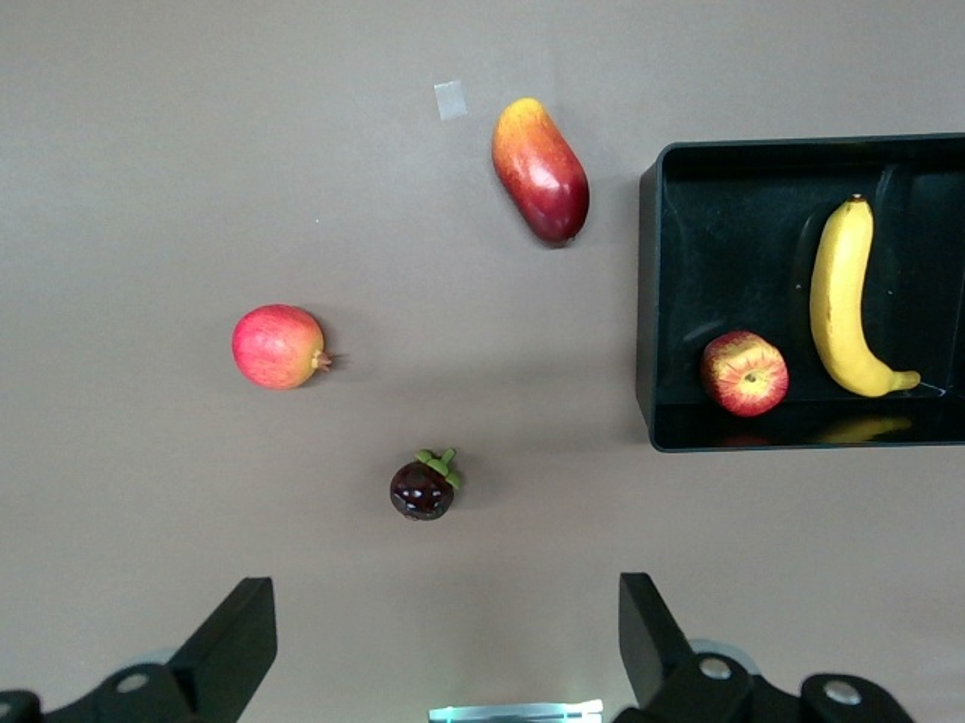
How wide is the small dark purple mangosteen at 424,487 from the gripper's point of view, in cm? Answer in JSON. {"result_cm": 6.4}
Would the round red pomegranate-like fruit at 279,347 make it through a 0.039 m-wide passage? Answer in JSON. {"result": false}
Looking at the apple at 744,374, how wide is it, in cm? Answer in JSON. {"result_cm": 7.7}
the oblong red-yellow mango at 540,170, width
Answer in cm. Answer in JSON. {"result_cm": 6.3}
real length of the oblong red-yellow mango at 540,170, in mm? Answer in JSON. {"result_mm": 116}
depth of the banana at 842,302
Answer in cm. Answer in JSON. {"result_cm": 50.8}
